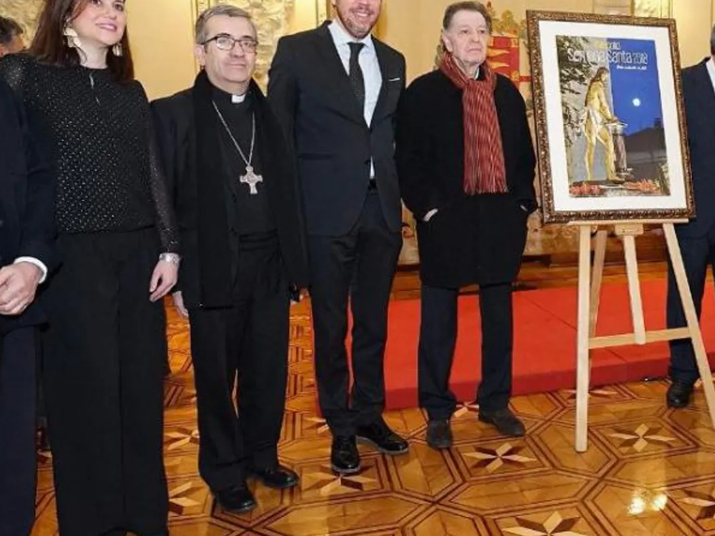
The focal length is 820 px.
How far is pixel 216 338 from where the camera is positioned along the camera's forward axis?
258 centimetres

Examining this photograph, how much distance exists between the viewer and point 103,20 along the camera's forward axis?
2.19 metres

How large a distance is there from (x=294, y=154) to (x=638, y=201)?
4.44ft

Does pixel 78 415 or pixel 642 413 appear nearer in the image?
pixel 78 415

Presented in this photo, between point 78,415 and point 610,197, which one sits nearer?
point 78,415

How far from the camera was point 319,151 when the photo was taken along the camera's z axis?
284 centimetres

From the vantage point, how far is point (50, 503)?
9.48 ft

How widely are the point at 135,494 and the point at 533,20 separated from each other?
2143 millimetres

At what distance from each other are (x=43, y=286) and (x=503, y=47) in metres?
5.86

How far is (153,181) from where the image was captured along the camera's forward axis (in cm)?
239

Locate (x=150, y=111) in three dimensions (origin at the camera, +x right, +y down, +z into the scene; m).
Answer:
(-0.59, -0.45, 2.42)

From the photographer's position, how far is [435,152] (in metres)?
2.98

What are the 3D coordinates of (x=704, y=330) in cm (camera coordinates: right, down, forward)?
(194, 35, 442)

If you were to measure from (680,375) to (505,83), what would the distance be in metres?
1.53

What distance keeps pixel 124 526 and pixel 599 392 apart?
2.27 m

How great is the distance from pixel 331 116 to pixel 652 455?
67.5 inches

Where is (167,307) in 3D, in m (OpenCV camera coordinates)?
(-1.47, 0.31, 6.56)

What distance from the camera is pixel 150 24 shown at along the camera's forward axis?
713cm

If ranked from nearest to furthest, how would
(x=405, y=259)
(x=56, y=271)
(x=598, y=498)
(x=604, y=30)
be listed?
(x=56, y=271) → (x=598, y=498) → (x=604, y=30) → (x=405, y=259)

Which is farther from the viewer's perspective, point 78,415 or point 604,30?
point 604,30

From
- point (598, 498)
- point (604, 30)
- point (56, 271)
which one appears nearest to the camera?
point (56, 271)

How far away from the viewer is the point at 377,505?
8.84 ft

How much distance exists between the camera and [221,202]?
2484 mm
